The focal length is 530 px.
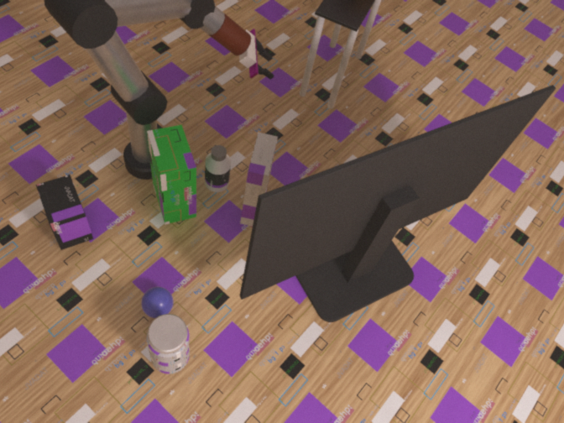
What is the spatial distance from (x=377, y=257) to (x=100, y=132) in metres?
0.641

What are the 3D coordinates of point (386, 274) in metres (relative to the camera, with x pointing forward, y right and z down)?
(1.054, 0.206, 0.123)

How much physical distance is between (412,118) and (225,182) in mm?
506

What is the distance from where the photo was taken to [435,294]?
3.468ft

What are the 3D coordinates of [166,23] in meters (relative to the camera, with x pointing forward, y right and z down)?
(1.350, -0.292, -0.476)

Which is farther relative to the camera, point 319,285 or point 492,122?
point 319,285

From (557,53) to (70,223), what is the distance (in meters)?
1.364

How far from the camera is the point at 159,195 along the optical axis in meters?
1.010

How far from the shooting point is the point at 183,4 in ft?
3.119

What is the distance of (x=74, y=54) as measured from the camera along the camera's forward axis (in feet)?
4.109

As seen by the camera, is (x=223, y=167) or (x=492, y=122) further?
(x=223, y=167)

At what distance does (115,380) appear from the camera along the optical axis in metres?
0.889

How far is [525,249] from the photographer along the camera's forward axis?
1.143 metres

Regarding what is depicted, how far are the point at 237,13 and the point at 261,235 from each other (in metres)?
0.897

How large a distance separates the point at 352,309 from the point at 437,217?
305mm

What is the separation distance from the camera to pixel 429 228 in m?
1.136

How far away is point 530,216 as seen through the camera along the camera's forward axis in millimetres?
1191

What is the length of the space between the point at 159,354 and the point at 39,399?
8.78 inches

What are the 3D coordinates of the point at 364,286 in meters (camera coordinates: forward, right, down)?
(1.033, 0.160, 0.145)

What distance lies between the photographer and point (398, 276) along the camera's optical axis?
1055 millimetres
